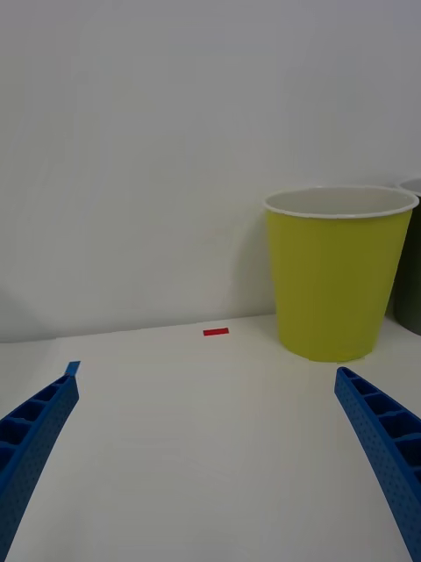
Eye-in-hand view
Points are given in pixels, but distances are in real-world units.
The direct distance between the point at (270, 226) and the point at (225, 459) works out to 305 mm.
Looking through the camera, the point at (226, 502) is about 332 mm away.
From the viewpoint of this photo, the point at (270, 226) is 491 mm away.
